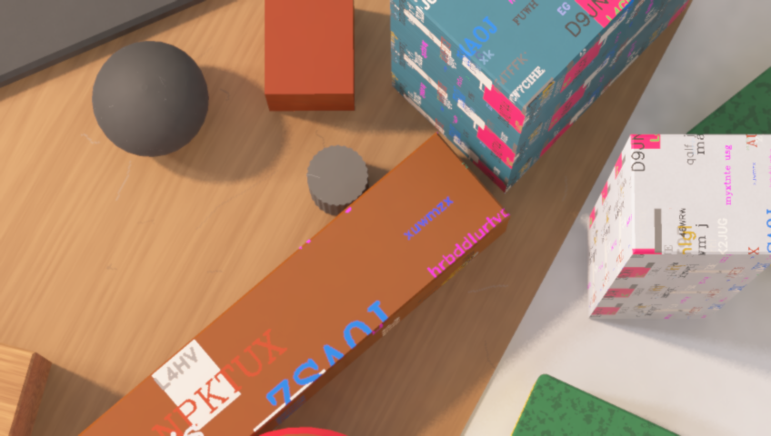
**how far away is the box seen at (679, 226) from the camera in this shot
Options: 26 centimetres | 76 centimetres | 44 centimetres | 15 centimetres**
76 centimetres

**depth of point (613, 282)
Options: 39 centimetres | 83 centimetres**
83 centimetres

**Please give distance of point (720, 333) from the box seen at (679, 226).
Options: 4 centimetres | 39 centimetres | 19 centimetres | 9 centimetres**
19 centimetres

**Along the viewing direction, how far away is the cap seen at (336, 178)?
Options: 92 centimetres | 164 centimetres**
92 centimetres

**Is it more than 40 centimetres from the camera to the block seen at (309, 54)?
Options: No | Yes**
Yes

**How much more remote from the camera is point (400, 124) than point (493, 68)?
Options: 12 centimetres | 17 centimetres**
17 centimetres

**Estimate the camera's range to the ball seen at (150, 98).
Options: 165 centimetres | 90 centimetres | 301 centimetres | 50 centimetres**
90 centimetres

